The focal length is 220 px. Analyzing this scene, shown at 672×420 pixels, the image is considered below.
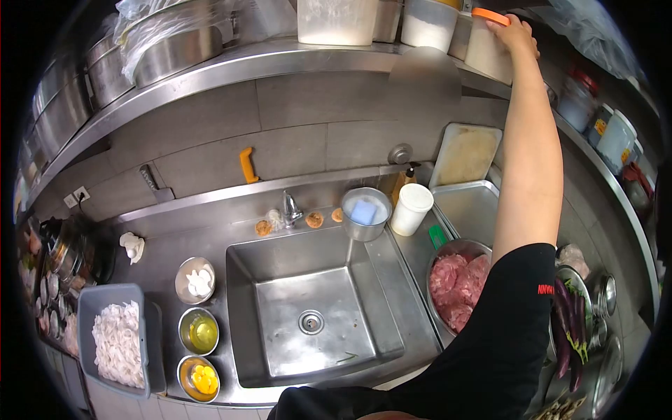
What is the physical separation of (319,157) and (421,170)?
0.460 metres

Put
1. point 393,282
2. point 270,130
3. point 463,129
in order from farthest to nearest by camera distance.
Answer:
point 463,129 > point 393,282 > point 270,130

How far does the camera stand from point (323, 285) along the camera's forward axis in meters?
1.045

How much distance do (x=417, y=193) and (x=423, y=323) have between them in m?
0.427

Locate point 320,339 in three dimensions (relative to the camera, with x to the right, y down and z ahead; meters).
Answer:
(-0.110, 0.577, 0.852)

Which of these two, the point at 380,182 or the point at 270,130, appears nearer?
the point at 270,130

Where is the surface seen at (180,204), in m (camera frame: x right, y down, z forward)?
(-0.625, -0.032, 0.643)

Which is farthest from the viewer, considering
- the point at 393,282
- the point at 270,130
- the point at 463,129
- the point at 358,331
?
the point at 358,331

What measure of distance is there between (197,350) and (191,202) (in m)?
0.518

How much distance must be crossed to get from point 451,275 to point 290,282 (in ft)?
2.610

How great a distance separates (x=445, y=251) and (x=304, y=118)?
617mm

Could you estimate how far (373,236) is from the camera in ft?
2.555

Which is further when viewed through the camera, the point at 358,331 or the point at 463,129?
the point at 358,331

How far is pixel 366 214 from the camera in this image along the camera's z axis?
746mm

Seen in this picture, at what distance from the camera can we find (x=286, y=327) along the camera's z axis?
2.854ft

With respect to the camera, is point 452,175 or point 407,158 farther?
point 452,175

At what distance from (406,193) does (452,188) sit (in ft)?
1.306

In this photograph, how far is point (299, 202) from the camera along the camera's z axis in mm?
840

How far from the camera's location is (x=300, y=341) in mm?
841

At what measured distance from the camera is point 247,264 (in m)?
0.862

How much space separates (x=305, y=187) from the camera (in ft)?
2.696

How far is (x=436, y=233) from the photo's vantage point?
0.769 metres

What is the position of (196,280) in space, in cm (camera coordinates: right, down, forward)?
(-50.5, 23.3, 58.1)
